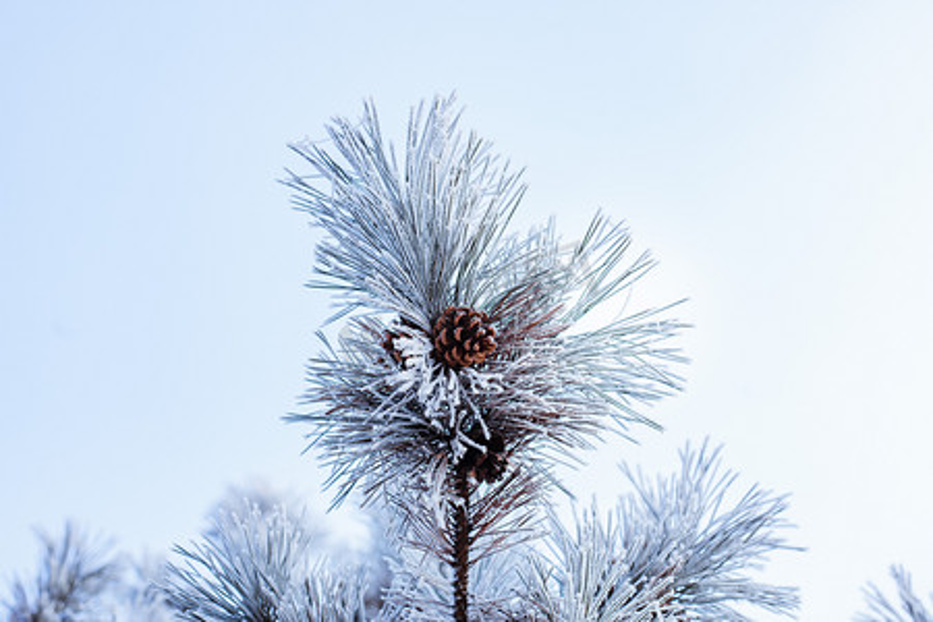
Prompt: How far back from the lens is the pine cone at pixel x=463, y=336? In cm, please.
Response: 80.7

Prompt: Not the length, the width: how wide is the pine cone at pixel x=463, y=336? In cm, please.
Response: 4.2

